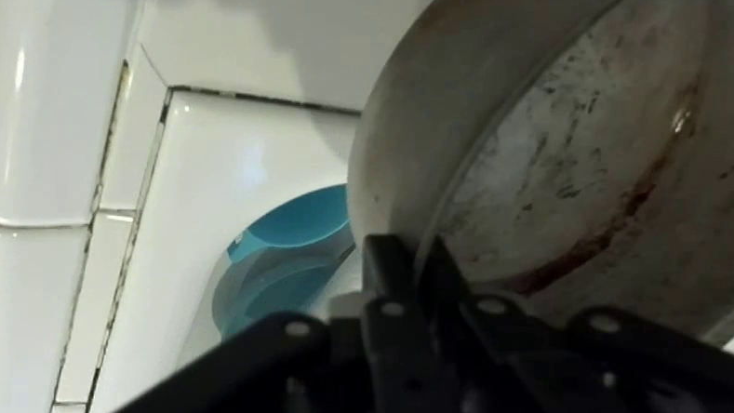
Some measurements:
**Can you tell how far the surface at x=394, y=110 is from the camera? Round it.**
~17 cm

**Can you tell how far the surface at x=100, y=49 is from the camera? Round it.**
~21 cm

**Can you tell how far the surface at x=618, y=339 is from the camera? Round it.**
~12 cm

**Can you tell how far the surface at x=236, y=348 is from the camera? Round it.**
~11 cm

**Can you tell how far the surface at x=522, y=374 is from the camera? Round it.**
~10 cm

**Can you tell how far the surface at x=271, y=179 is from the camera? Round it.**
~27 cm

